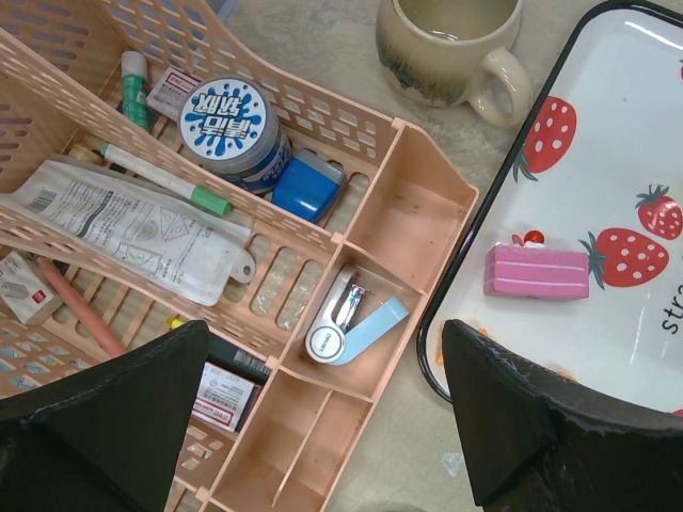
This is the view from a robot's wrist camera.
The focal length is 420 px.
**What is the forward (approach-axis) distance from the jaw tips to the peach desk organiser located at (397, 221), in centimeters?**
The forward distance from the fingertips along the tool axis to the peach desk organiser located at (397, 221) is 16.3 cm.

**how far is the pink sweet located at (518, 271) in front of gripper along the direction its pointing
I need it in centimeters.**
Projected onto the approach axis, the distance from the fingertips to the pink sweet located at (518, 271) comes to 10.6 cm.

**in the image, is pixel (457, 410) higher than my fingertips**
Nope.

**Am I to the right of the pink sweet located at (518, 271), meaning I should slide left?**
nope

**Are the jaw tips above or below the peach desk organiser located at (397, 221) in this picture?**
The jaw tips appear below the peach desk organiser located at (397, 221) in the picture.

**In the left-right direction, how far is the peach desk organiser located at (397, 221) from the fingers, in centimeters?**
The left/right gap between the gripper fingers and the peach desk organiser located at (397, 221) measures 4.9 cm right.

